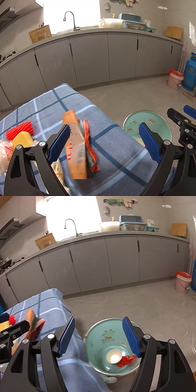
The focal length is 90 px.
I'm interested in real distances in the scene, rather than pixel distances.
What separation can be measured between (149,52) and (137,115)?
1.170 metres

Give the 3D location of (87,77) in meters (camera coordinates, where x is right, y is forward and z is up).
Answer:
(-0.141, 1.156, 0.254)

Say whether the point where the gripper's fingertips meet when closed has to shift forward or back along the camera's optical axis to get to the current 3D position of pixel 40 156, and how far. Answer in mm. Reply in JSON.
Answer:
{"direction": "back", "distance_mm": 78}

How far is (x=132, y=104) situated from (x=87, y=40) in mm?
869

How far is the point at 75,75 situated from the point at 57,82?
25.7 cm

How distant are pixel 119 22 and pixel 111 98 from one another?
955 mm

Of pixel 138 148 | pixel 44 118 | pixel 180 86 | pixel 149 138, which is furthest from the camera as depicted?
pixel 180 86

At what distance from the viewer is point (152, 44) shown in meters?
1.009

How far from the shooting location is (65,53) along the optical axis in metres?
0.910

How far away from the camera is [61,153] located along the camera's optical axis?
18.2 centimetres

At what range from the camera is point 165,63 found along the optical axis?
4.107 feet

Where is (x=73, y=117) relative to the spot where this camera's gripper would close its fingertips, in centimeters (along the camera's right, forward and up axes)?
(-6.2, 7.3, -0.7)

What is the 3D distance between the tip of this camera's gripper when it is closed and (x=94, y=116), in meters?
0.135

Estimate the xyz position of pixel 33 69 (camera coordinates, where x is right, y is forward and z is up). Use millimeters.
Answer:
(-796, 897, 341)

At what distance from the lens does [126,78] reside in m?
1.288

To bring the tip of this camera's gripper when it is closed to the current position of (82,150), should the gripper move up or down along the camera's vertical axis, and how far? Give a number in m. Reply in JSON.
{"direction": "down", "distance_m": 0.063}

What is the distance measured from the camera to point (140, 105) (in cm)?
95.9

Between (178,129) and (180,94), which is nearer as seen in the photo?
(178,129)

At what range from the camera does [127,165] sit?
145 mm

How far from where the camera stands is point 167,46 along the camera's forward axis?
3.444ft

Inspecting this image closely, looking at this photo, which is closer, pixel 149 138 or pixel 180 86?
pixel 149 138

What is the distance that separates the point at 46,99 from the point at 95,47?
84.3 cm

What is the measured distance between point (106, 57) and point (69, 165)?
110.5 centimetres

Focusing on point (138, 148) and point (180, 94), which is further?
point (180, 94)

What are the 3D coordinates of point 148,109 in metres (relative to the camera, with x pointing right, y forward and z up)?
(0.547, 0.898, -0.123)

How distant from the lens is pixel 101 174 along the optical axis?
5.41 inches

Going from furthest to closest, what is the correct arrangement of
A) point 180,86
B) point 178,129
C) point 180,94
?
point 180,86 > point 180,94 > point 178,129
